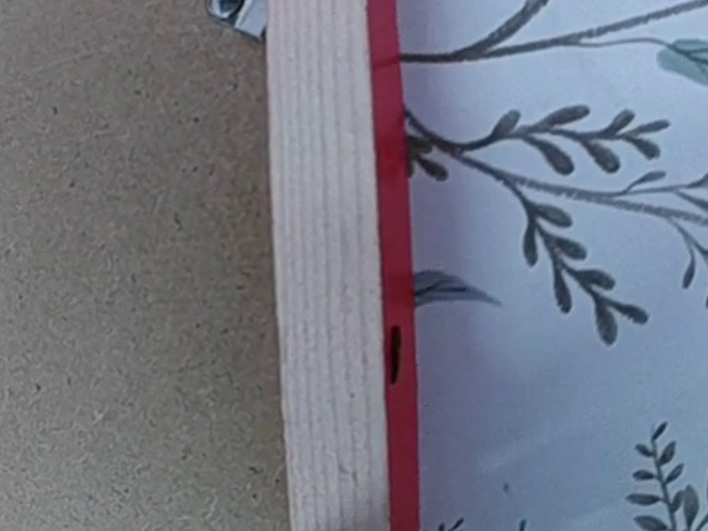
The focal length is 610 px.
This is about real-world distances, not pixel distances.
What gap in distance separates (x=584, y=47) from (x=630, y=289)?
0.040m

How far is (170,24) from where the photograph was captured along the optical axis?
10.8cm

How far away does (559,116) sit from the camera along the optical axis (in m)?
0.092

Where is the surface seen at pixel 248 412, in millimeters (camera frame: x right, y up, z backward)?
(-18, -26, -104)

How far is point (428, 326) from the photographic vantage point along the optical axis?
0.326 ft

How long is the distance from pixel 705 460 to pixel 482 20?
8.2 centimetres

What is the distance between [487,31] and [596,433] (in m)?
0.069

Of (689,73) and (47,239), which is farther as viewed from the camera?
(47,239)

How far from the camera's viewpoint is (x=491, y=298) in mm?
96

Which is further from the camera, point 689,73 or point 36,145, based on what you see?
point 36,145

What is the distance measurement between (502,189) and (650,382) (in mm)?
39

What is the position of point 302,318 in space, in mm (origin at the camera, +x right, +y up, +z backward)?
(-8, -8, -90)

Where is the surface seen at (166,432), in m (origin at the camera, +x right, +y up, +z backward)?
(-0.035, -0.031, -0.108)

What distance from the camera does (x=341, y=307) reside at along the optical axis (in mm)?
87

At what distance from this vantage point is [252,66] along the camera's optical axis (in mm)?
103

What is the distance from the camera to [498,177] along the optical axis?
96mm

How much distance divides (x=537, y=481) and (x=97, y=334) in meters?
0.086

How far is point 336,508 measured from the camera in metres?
0.086

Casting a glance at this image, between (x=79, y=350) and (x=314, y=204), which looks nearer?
(x=314, y=204)

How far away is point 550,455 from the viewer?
9.3cm
